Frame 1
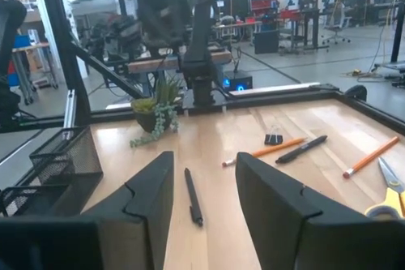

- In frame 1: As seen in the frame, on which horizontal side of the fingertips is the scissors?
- right
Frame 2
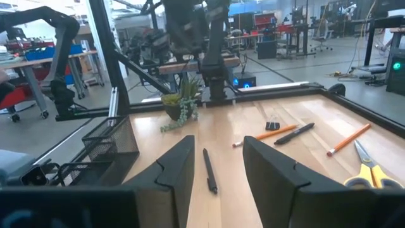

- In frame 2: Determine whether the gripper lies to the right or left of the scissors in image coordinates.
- left
